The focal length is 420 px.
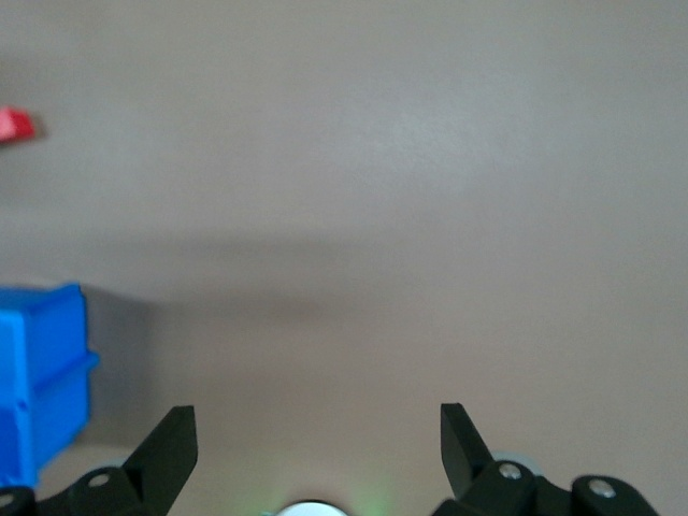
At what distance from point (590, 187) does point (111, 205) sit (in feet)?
2.341

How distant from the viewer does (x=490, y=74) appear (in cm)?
57.5

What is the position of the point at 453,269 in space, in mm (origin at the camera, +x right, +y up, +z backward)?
(160, -14, -627)

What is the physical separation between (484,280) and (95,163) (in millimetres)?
612

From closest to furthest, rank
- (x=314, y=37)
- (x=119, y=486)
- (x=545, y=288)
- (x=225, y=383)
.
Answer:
(x=119, y=486), (x=314, y=37), (x=545, y=288), (x=225, y=383)

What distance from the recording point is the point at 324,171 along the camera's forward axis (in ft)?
1.997

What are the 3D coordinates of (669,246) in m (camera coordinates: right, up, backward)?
(0.476, 0.019, -0.608)

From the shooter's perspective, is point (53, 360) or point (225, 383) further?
point (225, 383)

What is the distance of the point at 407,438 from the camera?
0.681 metres

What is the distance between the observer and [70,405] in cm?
62.9

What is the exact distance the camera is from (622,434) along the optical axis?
0.665m

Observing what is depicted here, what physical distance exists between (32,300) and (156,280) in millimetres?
159

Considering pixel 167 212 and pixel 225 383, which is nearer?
pixel 167 212

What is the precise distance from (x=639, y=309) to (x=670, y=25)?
39.6 centimetres

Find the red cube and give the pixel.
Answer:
[12,125]

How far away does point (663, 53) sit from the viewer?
561mm

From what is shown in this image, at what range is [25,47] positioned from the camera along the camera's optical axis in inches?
23.38

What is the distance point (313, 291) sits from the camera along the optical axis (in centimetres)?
64.3
